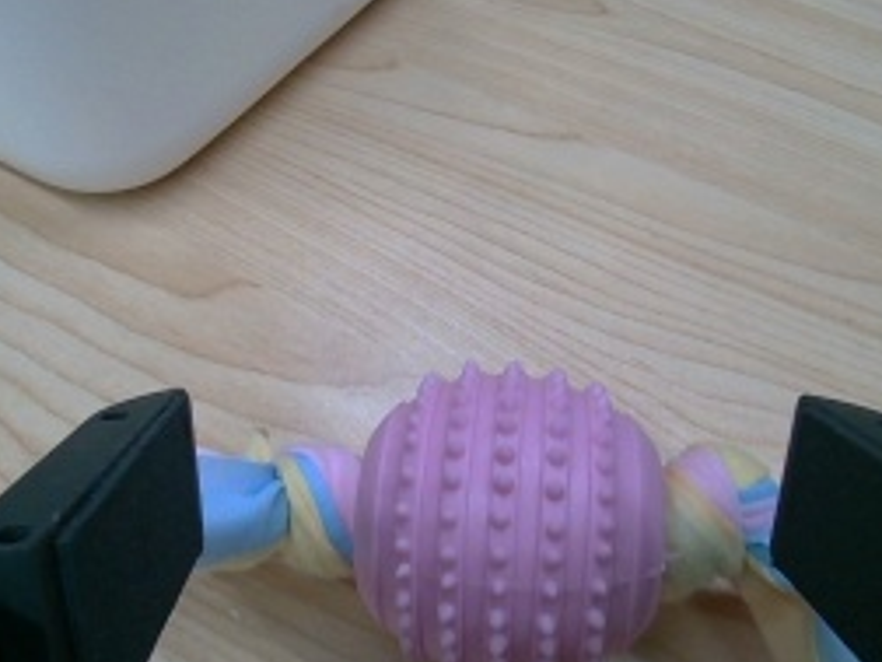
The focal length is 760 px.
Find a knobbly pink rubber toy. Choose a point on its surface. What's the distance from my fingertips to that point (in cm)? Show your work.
Where the fingertips would meet: at (482, 453), depth: about 11.2 cm
Knobbly pink rubber toy: at (509, 523), depth: about 11.1 cm
Forward = object depth - fingertip depth = 11.1 - 11.2 = -0.1 cm
Right of the fingertips: about 0.4 cm
Down from the fingertips: about 1.0 cm
Straight-line distance = sqrt(forward^2 + right^2 + down^2) = sqrt((-0.1)^2 + 0.4^2 + 1.0^2) = 1.1 cm
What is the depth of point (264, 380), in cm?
18.5
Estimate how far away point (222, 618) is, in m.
0.157
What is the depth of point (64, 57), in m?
0.165
